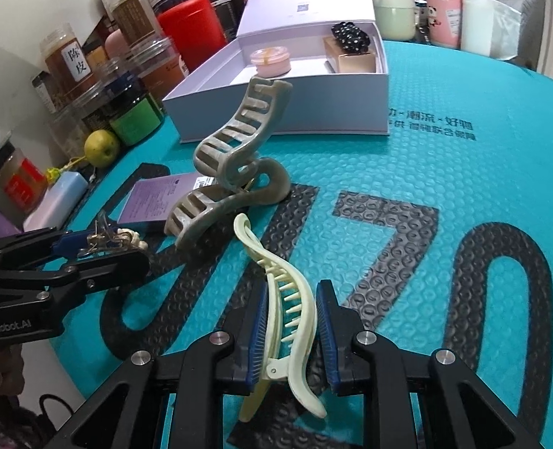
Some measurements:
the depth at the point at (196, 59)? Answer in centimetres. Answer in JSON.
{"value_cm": 34.7}

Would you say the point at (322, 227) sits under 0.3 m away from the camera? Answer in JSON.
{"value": true}

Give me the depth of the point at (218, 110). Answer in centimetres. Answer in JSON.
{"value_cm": 23.2}

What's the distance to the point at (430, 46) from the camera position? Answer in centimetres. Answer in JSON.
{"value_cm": 30.6}

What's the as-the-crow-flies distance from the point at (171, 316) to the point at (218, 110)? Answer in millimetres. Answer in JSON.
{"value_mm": 186}

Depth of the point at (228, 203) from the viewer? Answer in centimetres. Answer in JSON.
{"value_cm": 16.6}

